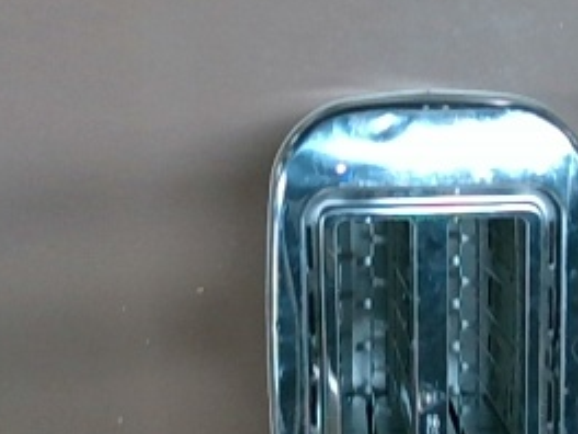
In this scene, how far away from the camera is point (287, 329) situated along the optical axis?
0.401 meters

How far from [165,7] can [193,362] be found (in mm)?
242

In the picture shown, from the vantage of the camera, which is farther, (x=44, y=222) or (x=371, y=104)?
(x=44, y=222)

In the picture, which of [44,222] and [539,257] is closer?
[539,257]

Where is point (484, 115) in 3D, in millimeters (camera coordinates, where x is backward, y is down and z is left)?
(-382, -46, -89)

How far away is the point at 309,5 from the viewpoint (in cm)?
55.5

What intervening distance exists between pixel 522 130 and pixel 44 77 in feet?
1.097

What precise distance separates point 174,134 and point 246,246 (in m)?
0.090

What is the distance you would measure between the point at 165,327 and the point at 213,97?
162 millimetres

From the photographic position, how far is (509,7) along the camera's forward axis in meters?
0.548

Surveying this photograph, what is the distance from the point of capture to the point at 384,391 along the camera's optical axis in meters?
0.510

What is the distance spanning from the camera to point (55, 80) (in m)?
0.571

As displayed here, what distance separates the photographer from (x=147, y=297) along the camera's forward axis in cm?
58.7

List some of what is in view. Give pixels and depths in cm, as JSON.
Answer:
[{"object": "toaster", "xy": [434, 338], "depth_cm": 39.7}]

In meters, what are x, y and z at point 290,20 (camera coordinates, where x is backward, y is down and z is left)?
(-0.557, -0.129, -0.001)

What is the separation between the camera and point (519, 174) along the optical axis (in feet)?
1.255

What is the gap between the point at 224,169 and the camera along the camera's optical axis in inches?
22.52
